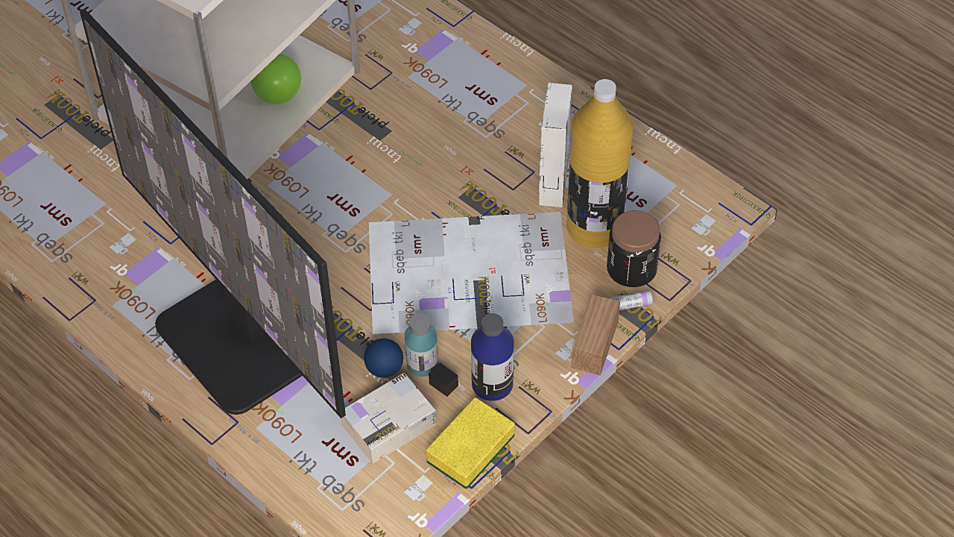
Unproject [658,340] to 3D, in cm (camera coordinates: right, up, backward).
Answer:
(37.8, -15.0, -365.0)

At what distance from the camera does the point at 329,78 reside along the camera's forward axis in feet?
9.405

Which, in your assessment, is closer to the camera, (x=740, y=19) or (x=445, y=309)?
(x=445, y=309)

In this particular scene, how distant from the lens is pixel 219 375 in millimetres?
2525

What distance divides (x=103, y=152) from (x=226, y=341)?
0.438m

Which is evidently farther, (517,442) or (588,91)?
(588,91)

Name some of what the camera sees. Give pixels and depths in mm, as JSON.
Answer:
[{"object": "bottle", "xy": [492, 359], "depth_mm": 2423}]

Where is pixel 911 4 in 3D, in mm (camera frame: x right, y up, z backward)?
(1051, 637, -4237)

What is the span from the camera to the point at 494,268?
2.650 metres

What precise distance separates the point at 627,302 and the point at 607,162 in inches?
8.56

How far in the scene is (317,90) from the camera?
9.354 feet

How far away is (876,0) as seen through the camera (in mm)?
4247

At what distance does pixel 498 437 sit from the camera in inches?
95.75

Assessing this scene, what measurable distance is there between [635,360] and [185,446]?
932 millimetres

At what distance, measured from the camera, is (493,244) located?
2.678 meters

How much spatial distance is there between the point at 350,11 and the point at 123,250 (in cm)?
52.0

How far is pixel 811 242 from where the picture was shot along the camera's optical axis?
380.2 cm

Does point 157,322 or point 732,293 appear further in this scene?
point 732,293
